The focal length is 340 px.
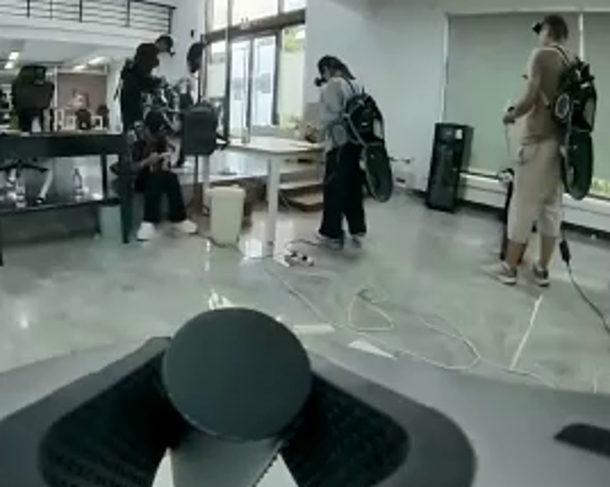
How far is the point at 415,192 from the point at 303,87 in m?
2.56

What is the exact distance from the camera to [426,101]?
15.251ft

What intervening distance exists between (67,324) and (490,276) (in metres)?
2.87

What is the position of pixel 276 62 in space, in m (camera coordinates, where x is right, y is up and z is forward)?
(-0.398, 3.200, 5.565)

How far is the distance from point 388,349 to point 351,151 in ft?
5.42

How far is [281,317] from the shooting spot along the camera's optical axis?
1902mm

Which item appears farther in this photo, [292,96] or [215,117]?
[292,96]

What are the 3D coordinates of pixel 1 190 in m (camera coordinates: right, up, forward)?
(-2.172, 0.300, 1.845)

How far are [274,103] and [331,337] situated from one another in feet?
16.58

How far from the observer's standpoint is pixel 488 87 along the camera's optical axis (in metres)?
4.21

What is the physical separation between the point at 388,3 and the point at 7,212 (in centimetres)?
544.6

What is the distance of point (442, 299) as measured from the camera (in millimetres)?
2300

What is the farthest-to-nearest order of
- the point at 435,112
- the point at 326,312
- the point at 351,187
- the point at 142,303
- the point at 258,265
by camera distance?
the point at 435,112 > the point at 351,187 > the point at 258,265 > the point at 326,312 > the point at 142,303

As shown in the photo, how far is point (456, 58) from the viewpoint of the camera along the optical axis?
4.30 m

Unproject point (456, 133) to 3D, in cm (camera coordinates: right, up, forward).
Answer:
(186.7, 125.0, 400.5)

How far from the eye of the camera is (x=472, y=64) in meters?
4.21

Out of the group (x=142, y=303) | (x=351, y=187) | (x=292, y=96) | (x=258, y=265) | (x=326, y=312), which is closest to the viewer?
(x=142, y=303)

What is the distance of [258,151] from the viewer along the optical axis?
8.652 feet

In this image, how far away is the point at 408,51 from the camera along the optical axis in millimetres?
4545

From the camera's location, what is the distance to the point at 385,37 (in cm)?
464.7

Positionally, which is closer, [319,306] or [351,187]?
[319,306]

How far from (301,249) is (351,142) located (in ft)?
3.14

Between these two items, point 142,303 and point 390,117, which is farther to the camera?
point 390,117
